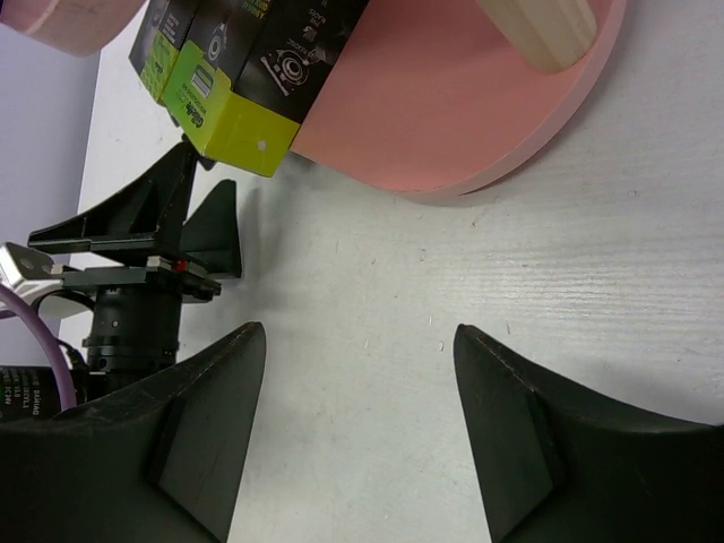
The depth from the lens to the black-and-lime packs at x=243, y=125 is 0.278 m.
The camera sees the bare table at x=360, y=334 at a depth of 0.281 m.
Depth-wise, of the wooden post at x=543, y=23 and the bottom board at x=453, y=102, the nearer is the wooden post.
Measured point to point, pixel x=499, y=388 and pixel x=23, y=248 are 0.361 m apart.
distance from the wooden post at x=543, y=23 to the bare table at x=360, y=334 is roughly 0.189 m
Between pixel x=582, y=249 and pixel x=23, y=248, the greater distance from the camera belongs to pixel x=23, y=248.
